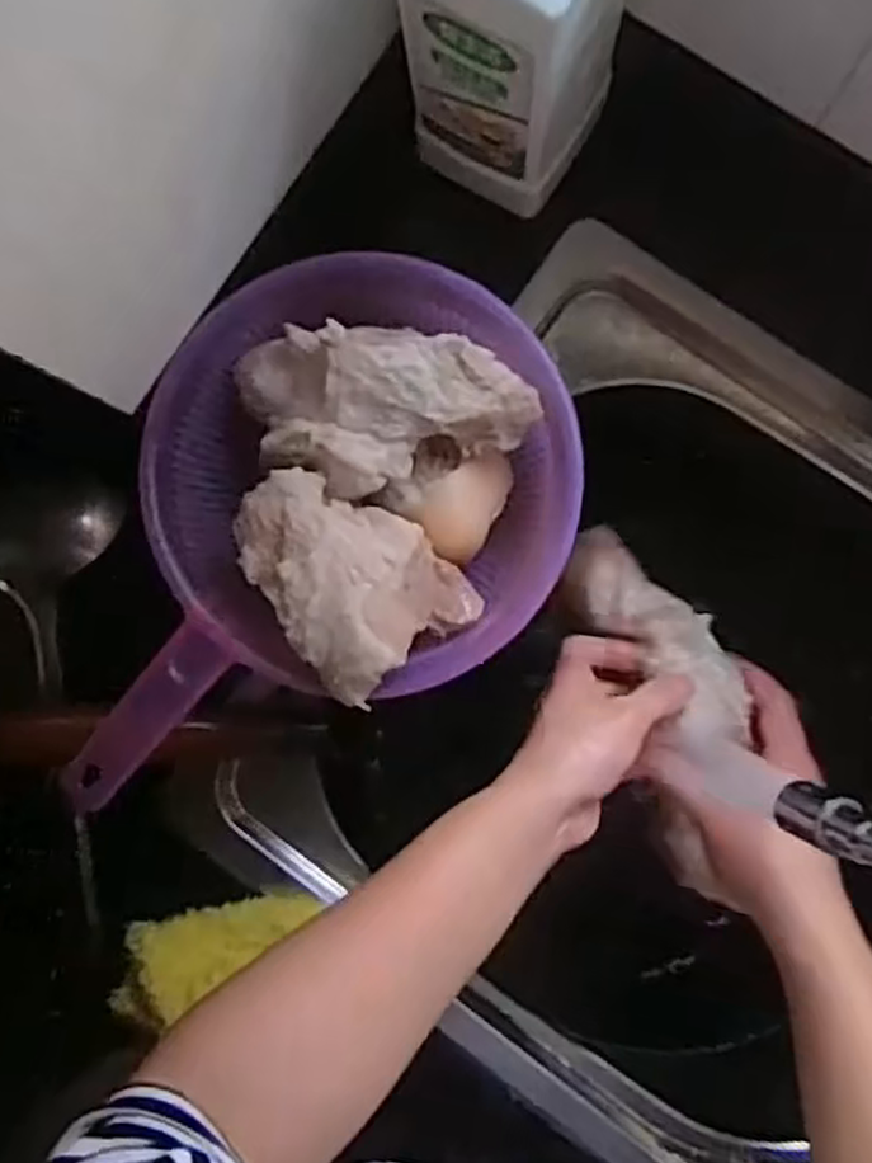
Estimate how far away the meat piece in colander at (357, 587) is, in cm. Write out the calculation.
Edges: (266, 476), (407, 661)
Actual size ~ 11.0 cm
Size in the image = sqrt((407 - 266)**2 + (661 - 476)**2) = 233 px
Focal length ~ 990 px
Depth = focal length * actual size / size in the image = 990 * 11.0 / 233 = 46.7 cm
